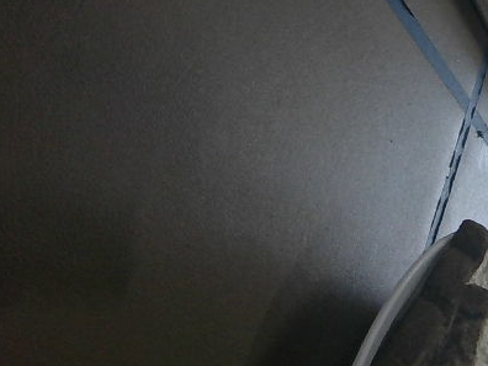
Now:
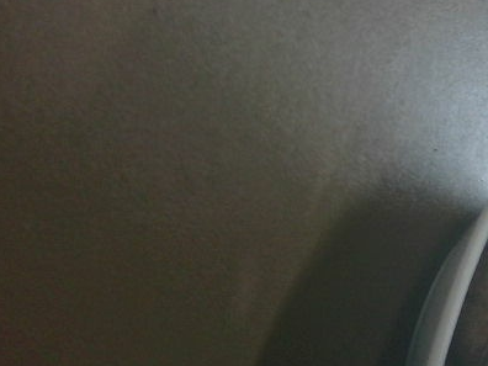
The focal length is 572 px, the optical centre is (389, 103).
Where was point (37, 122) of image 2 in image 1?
[129, 319]
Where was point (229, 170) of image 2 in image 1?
[225, 322]
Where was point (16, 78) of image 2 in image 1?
[120, 299]
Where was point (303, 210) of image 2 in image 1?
[269, 336]
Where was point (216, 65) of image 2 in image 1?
[218, 263]
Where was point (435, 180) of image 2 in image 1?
[362, 297]
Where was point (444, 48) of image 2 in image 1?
[366, 207]
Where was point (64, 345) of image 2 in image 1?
out of view
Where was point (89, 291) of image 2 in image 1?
out of view
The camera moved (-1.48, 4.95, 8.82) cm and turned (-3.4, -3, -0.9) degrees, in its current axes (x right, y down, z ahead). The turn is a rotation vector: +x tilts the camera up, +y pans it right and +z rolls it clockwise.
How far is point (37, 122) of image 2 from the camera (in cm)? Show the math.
Match in image 1: (129, 319)
Lens distortion: small
Without the rotation = (129, 319) rotated by (3.4, 3, 0.9) degrees = (166, 273)
Disparity in y = 273 - 122 = 151 px
Pixels from centre = 273 - 103 = 170 px
Depth = (focal length × move down - pixels from centre × move ahead) / disparity = (572 × 4.95 - 170 × 8.82) / 151 = (2831.4 - 1499.4) / 151 = 1332 / 151 = 8.8 cm
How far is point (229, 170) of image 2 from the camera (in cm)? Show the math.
Match in image 1: (225, 322)
Lens distortion: small
Without the rotation = (225, 322) rotated by (3.4, 3, 0.9) degrees = (257, 279)
Disparity in y = 279 - 170 = 109 px
Pixels from centre = 279 - 103 = 176 px
Depth = (focal length × move down - pixels from centre × move ahead) / disparity = (572 × 4.95 - 176 × 8.82) / 109 = (2831.4 - 1552.32) / 109 = 1279.08 / 109 = 11.7 cm
